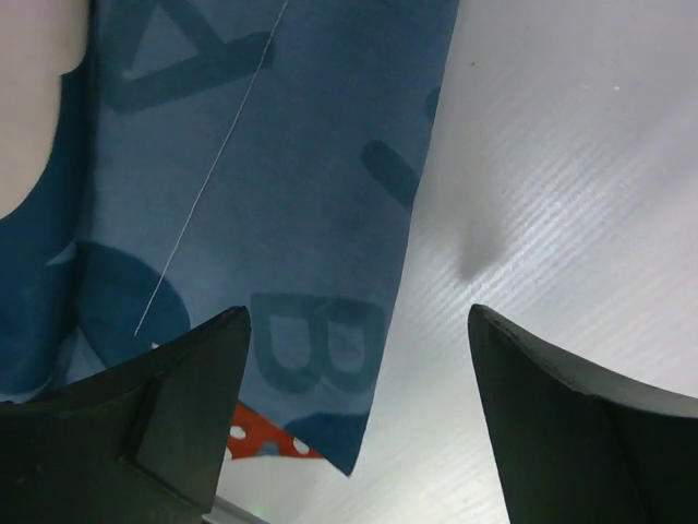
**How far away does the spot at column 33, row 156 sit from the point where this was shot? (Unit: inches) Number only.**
5.1

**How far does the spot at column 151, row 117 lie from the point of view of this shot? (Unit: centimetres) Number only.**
14.2

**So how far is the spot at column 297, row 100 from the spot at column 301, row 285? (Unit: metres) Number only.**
0.067

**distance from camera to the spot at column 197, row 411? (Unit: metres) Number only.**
0.105

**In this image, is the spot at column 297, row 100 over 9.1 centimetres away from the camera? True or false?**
true

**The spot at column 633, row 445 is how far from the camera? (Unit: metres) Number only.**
0.060

